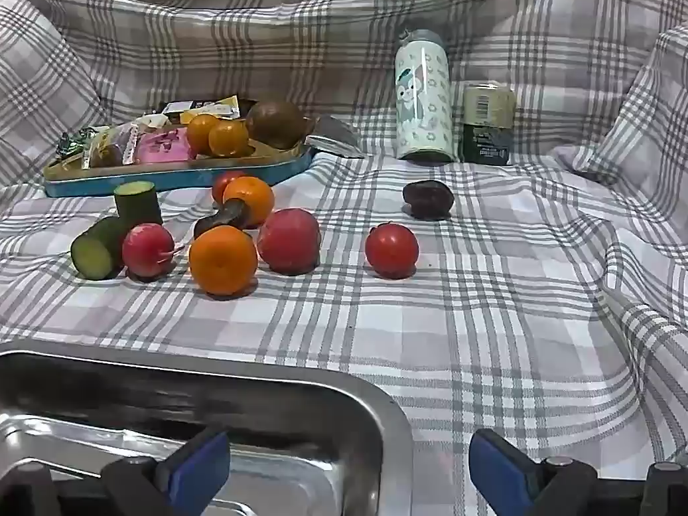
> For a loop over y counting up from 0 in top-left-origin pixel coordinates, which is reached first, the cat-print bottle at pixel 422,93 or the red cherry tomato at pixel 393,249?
the cat-print bottle
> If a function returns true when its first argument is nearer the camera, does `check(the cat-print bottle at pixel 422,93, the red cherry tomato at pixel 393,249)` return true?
no
